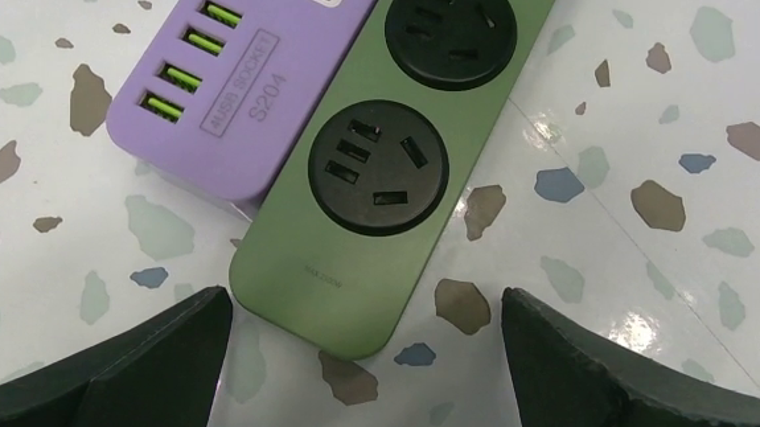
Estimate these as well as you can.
Q1. How big is the sideways gap from the hand to the purple power strip at 230,136, and which way? Report lengths in centimetres. Number only. Count left as positive.
A1. 3

Q2. How far past the fingertips, in the pointing direction, is the plug at 377,156? Report lengths in centimetres. Number only.
A2. 2

Q3. In a straight line, how far is the green power strip at 329,261 from the fingertips? Report lengths in centimetres. Number only.
A3. 2

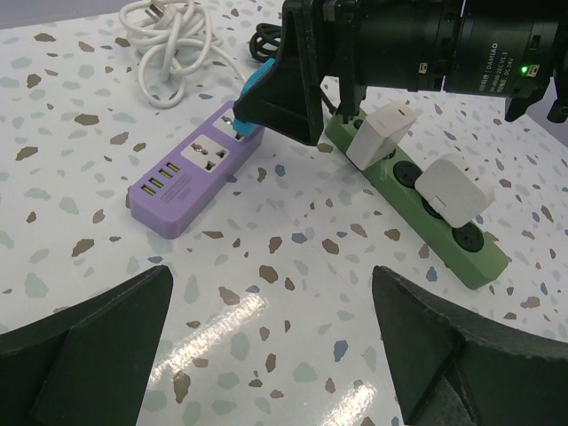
Q4. How big is the sideways gap from the hand to the blue plug at 245,129, and which way? Report lengths in centimetres. Number only. Positive means left.
A4. 3

Q5. How far past the fingertips, in the pointing direction, is the blue plug at 245,129? Report lengths in centimetres. Number only.
A5. 19

Q6. In a straight line, how far is the green power strip from the fingertips? Report lengths in centimetres. Number only.
A6. 28

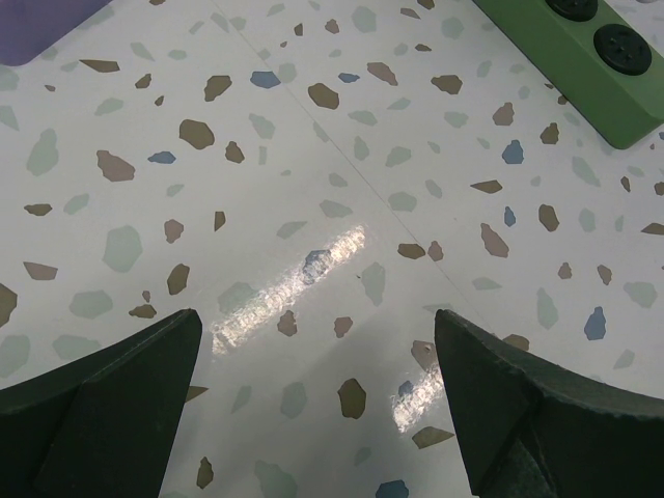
Q7. How big is the sideways gap from the hand to the green power strip, and which way? Report lengths in centimetres. Number only. Count left as positive.
A7. -17

Q8. How far past the fingertips, in the pointing direction, is the green power strip? Report lengths in centimetres. Number only.
A8. 14

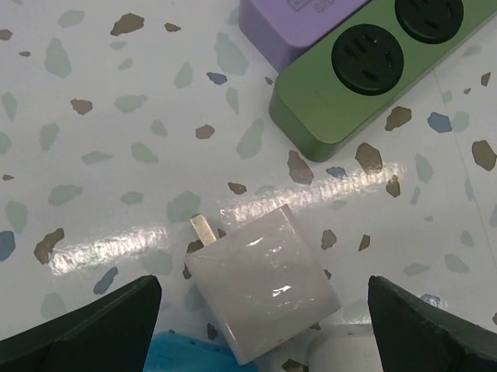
Q9. How big is the sideways gap from the hand to the purple power strip at 283,28, and which way? Report lengths in centimetres. Number only. Use signs: + is left.
A9. -1

Q10. How far past the fingertips, in the pointing direction, is the green power strip at 318,112? Report lengths in centimetres. Number only.
A10. 7

